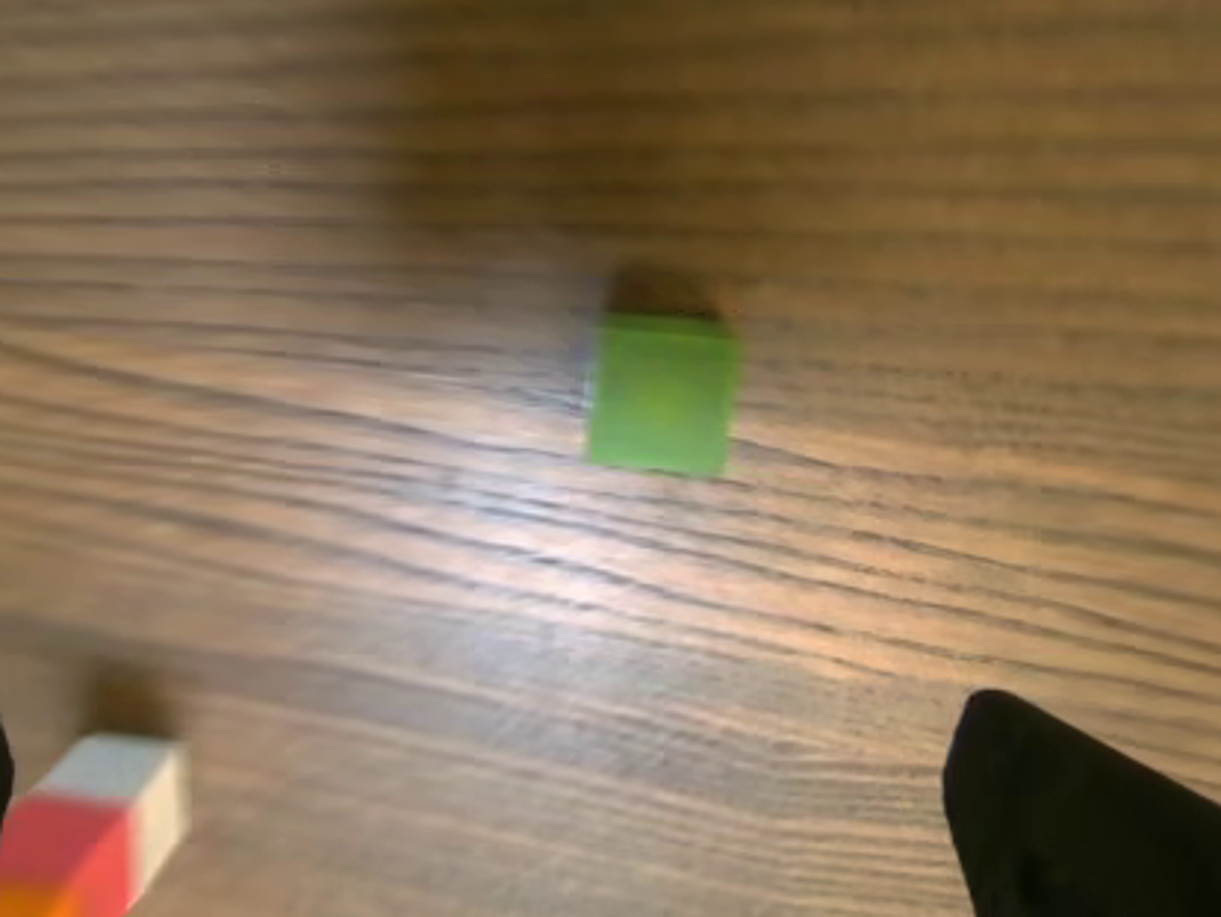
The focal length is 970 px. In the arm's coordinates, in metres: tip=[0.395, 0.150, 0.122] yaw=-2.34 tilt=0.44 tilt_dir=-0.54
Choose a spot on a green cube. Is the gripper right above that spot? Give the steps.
Green cube: pixel (668, 355)
Where the gripper would land: (581, 463)
Offset right in the picture ≈ 0.020 m
Offset up in the picture ≈ 0.029 m
Picture right, in the arm's axes = (cos(yaw), sin(yaw)) = (cos(-2.34), sin(-2.34)) = (-0.696, -0.718)
Picture up, in the arm's axes = (-sin(yaw), cos(yaw)) = (0.718, -0.696)
Move = offset right × picture right + offset up × picture up = 0.020 × (-0.696, -0.718) + 0.029 × (0.718, -0.696) = (0.007, -0.035) m
Target = tip + move = (0.395, 0.150) + (0.007, -0.035) = (0.402, 0.115) m
Length of the move = √(0.007² + (-0.035)²) = 0.036 m
Lined up (within 0.02 m)? 0.036 ≥ 0.02, so no
